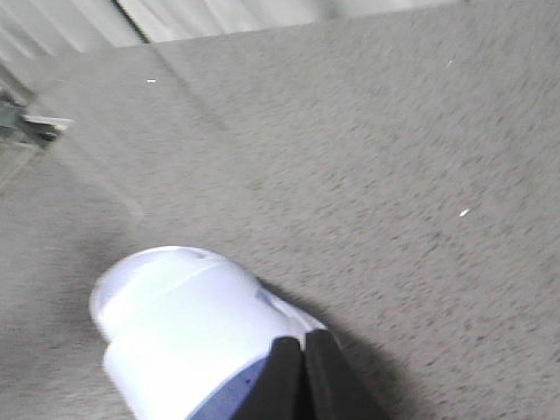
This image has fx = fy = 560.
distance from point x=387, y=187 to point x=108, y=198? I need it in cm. The distance is about 35.9 centimetres.
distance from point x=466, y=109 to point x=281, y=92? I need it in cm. The distance is about 22.8 centimetres.
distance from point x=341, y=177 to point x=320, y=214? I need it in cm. The distance is about 3.8 centimetres.
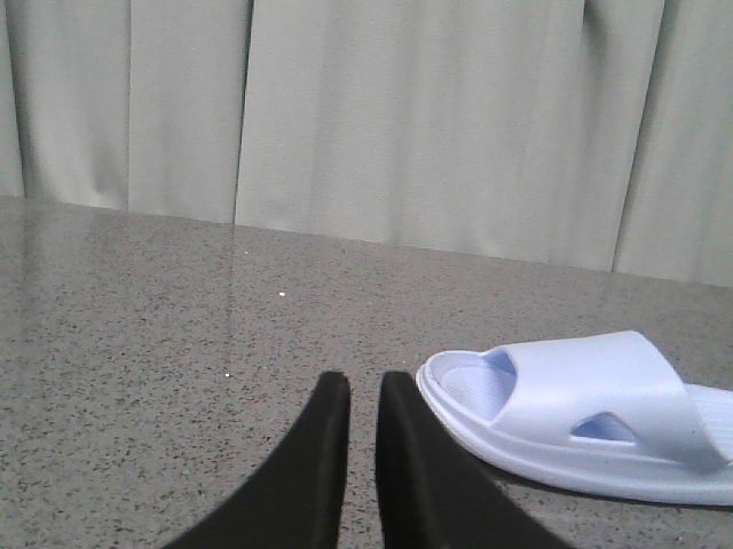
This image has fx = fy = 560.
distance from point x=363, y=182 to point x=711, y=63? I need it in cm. The distance is about 38.1 centimetres.
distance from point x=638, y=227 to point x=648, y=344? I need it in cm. The distance is about 37.6 centimetres.
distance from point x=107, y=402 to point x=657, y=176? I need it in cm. The distance is about 58.1 centimetres.
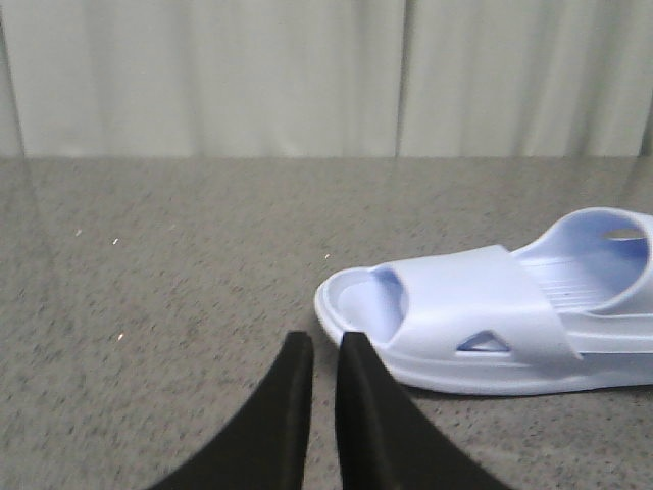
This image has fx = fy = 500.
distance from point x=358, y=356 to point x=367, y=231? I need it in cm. The distance is about 36.4 centimetres.
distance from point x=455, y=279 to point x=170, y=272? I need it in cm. The distance is about 20.7 centimetres.
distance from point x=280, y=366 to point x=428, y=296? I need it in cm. The distance is about 19.6 centimetres.
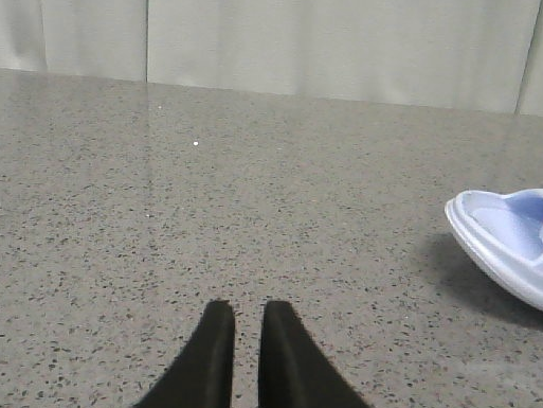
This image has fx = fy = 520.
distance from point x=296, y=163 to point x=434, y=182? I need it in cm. The distance is about 10.8 centimetres.
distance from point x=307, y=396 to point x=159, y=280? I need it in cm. The distance is about 19.9 centimetres.
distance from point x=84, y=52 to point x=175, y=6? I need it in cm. The distance is about 12.2 centimetres.
